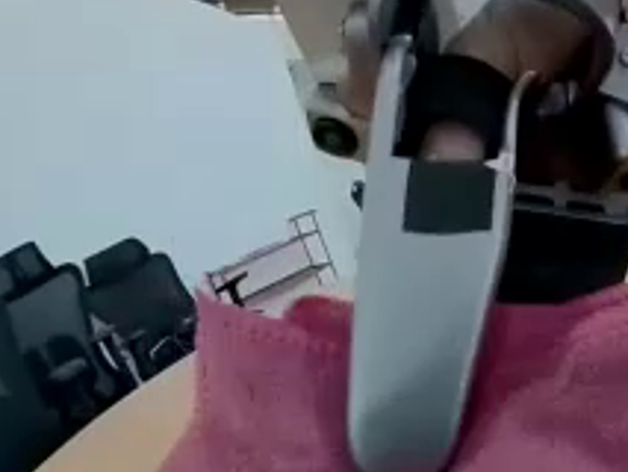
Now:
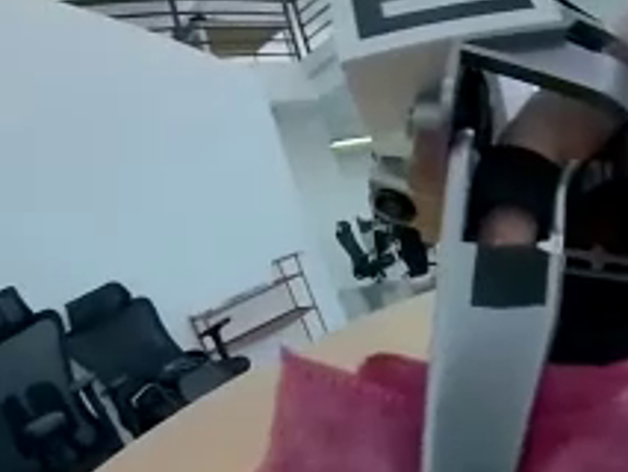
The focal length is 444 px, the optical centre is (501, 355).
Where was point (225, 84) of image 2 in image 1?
[240, 40]
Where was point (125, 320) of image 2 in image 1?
[143, 274]
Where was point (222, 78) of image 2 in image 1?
[237, 34]
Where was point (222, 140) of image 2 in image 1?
[238, 96]
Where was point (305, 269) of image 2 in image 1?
[320, 227]
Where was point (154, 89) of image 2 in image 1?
[170, 46]
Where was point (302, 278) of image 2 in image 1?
[318, 236]
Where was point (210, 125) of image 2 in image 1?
[227, 82]
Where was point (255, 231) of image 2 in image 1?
[270, 188]
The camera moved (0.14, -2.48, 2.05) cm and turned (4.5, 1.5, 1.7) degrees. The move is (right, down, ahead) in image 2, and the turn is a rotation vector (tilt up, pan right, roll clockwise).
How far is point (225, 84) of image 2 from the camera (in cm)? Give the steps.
In image 1: (240, 40)
Lens distortion: too large to triangulate
Depth ≈ 222.0 cm
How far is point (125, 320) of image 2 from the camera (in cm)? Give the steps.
In image 1: (143, 274)
Lens distortion: too large to triangulate
Depth ≈ 173.8 cm
